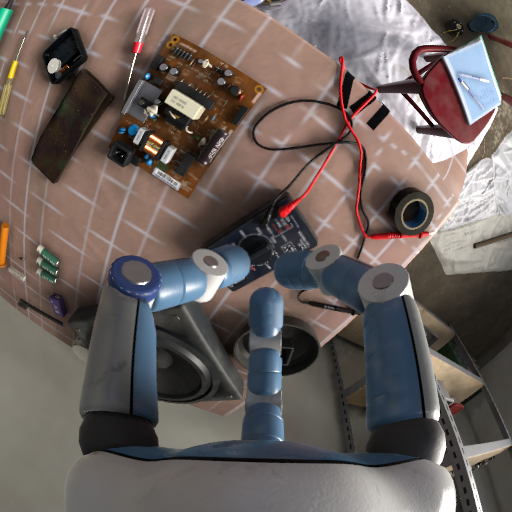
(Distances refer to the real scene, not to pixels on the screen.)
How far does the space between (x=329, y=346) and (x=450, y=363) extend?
58.7 cm

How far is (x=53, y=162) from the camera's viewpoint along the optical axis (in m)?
0.256

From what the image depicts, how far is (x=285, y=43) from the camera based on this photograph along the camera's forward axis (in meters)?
0.200

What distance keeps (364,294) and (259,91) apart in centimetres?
23.3

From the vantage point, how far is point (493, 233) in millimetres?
1039

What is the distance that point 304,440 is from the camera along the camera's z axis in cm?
70.4

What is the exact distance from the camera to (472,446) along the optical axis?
16.95 inches

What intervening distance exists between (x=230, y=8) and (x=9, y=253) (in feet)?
1.797

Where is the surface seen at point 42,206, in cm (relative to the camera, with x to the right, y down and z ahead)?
(-32.6, -7.6, 29.9)

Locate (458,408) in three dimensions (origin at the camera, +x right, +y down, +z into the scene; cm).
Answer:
(110.1, 82.9, 93.7)

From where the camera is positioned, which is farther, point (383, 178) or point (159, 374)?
point (159, 374)

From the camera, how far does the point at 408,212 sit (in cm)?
28.6

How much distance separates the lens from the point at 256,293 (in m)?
0.133

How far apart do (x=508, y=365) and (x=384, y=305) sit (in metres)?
2.601

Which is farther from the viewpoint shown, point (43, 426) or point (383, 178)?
point (43, 426)

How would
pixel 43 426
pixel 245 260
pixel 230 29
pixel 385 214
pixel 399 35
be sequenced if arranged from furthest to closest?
pixel 399 35 > pixel 43 426 > pixel 385 214 > pixel 230 29 > pixel 245 260

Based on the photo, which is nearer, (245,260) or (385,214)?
(245,260)

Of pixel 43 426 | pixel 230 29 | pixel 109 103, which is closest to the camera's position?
pixel 230 29

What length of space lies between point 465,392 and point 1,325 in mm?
1977

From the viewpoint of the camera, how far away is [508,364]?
131.6cm

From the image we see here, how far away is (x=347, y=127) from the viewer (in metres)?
0.243

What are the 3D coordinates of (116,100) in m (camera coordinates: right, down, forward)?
(-0.160, -0.178, 0.231)

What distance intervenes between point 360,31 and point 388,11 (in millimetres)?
175
